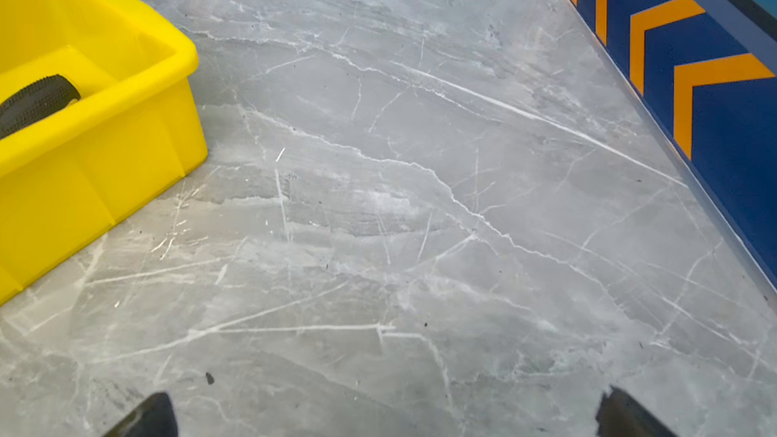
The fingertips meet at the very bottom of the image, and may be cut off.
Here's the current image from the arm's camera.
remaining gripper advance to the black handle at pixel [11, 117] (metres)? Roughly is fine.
Estimated 0.17 m.

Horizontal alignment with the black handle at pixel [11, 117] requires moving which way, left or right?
Left!

